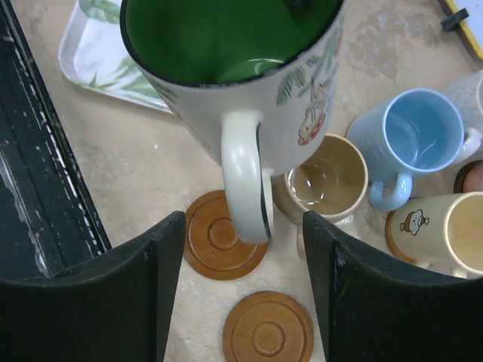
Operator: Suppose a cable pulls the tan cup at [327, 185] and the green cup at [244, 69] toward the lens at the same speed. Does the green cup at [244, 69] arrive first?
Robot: yes
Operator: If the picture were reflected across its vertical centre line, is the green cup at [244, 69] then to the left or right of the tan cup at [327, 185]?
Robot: right
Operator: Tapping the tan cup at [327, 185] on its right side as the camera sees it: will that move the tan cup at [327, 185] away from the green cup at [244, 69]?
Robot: no
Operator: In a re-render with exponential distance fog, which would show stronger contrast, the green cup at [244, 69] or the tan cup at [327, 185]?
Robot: the green cup
